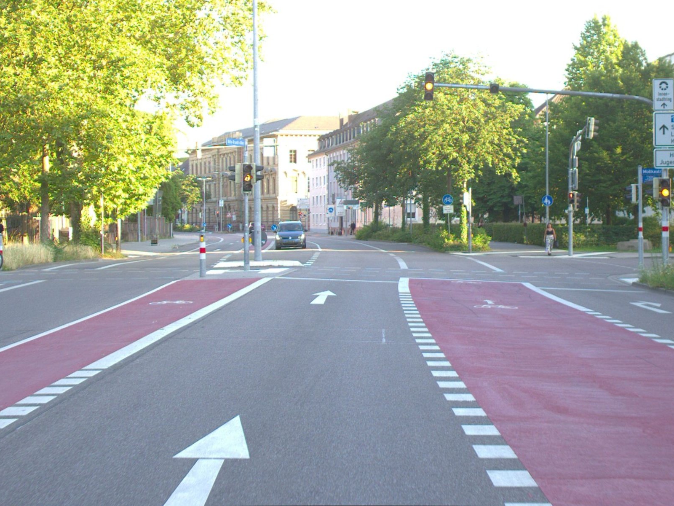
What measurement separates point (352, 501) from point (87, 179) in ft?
183

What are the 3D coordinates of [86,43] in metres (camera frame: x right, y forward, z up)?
(-10.35, 59.80, 8.59)

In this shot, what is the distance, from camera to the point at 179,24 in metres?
70.7

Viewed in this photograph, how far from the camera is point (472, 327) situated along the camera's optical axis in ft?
66.5

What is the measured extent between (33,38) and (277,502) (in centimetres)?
5137

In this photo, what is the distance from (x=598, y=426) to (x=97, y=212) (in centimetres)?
6153

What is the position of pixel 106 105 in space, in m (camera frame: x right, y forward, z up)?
(-9.50, 59.55, 6.04)

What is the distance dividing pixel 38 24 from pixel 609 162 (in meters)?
32.6

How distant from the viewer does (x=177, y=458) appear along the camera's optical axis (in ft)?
30.0

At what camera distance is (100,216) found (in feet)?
232

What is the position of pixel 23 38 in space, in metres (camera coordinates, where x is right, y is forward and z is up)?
(-12.40, 57.21, 8.43)

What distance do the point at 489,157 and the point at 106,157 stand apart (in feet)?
63.8

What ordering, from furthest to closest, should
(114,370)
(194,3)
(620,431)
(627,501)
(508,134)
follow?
(508,134), (194,3), (114,370), (620,431), (627,501)

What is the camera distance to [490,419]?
10901 mm

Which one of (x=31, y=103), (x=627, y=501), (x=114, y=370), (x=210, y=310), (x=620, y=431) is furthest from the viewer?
(x=31, y=103)

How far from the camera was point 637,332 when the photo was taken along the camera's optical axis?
20026mm

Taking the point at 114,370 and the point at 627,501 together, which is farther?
the point at 114,370

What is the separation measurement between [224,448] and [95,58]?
173 feet

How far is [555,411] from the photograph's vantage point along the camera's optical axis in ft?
37.3

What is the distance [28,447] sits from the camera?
371 inches

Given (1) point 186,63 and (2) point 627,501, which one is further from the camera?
(1) point 186,63

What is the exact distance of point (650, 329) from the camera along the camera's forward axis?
2101 centimetres

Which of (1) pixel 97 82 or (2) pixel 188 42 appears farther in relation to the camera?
(2) pixel 188 42
